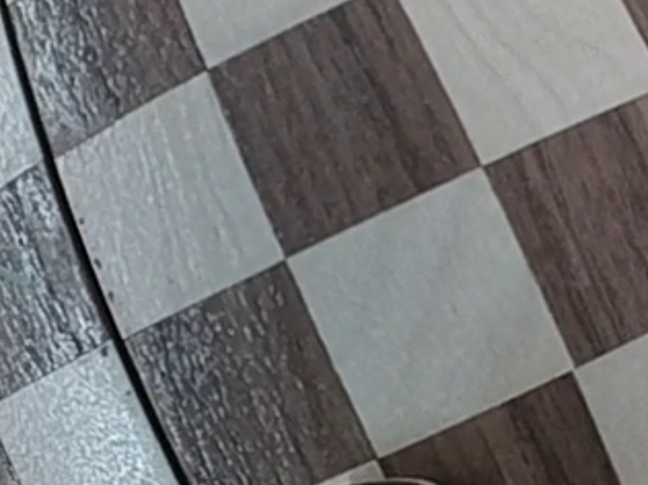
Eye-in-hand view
8 inches — is the surface at (599, 229) closer than that to the camera? Format: JSON -> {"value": true}
What distance separates the surface at (406, 50) from the camera? Give it in inches. Round it. Format: JSON -> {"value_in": 4}
Would you say the surface at (525, 257) lies more than 6 inches from where the camera is? Format: JSON -> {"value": false}
How far is the surface at (301, 183) from me, looking through this camera? Give it in inches. Round it. Format: JSON -> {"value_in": 4}
What is the depth value of the surface at (171, 381)? Give it in inches. Round it. Format: JSON -> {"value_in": 4}
Estimate the distance from the camera to the surface at (202, 200). Give it in inches. Round it. Format: JSON -> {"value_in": 4}
How far is the surface at (81, 62) from me, looking through this camera? Give it in inches. Round it. Format: JSON -> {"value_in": 4}
